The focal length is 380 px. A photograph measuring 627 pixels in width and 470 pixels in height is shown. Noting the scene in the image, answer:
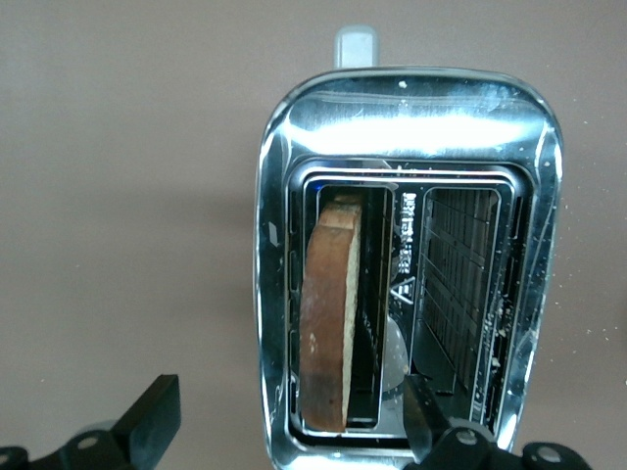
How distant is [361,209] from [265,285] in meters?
0.063

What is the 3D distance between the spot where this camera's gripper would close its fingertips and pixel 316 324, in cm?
3.2

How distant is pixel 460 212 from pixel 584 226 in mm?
221

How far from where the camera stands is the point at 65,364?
41.7 centimetres

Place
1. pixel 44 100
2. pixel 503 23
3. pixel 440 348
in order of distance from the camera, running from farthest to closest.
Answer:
pixel 44 100, pixel 503 23, pixel 440 348

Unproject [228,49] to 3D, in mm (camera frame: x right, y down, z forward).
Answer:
(-78, -169, 337)

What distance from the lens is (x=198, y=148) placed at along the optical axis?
358 mm

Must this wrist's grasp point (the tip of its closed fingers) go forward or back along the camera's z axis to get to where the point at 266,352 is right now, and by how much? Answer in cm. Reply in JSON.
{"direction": "forward", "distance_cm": 3.8}

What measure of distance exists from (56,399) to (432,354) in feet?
1.383

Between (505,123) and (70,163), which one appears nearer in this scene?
(505,123)

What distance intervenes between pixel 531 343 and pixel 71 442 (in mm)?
208

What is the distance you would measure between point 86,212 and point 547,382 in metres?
0.513

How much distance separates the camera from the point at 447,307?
0.858 ft

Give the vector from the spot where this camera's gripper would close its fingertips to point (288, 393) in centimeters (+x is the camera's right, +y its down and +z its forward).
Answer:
(-0.5, 2.3, 4.5)

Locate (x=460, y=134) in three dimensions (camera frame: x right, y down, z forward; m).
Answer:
(0.067, -0.049, 0.176)

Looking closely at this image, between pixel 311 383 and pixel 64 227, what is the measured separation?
34.4cm

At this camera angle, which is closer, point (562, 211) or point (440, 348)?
point (440, 348)

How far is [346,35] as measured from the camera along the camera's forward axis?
217 millimetres

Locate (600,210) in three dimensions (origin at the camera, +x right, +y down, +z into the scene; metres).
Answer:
(0.274, -0.028, 0.364)

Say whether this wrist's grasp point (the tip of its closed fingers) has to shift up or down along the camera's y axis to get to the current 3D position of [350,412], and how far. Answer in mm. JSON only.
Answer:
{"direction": "down", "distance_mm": 38}

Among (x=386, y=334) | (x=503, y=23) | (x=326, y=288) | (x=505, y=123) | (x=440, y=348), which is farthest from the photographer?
(x=503, y=23)

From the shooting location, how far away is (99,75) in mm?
345

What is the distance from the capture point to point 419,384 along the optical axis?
13.7 cm

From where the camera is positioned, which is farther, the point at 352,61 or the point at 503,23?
the point at 503,23

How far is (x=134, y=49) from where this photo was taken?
1.110ft

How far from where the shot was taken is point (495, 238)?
0.191 meters

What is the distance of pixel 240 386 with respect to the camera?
16.41 inches
